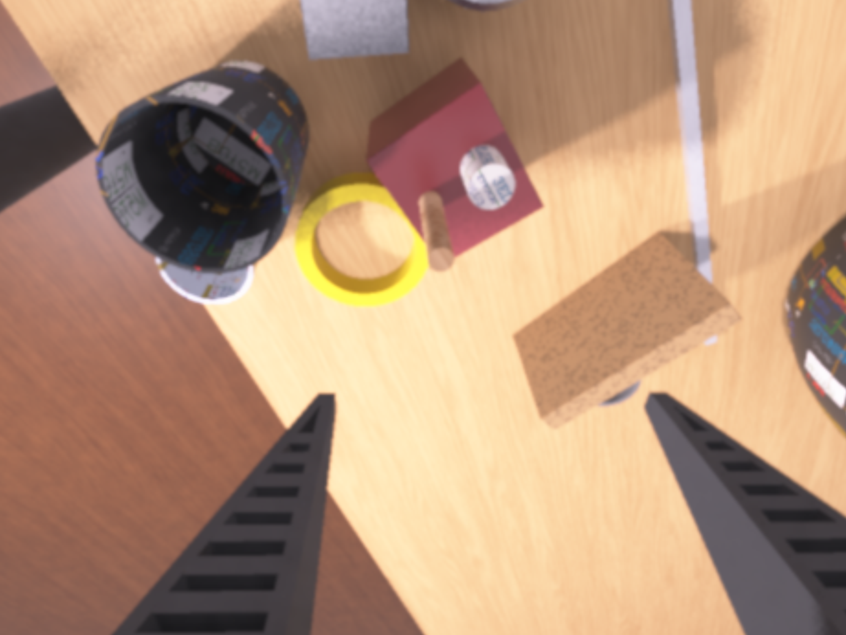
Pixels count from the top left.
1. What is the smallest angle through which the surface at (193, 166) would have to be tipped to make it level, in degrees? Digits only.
87
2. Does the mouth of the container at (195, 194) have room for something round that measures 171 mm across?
no
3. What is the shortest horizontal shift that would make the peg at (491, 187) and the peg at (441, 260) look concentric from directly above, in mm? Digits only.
34
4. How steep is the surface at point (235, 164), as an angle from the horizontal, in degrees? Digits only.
0
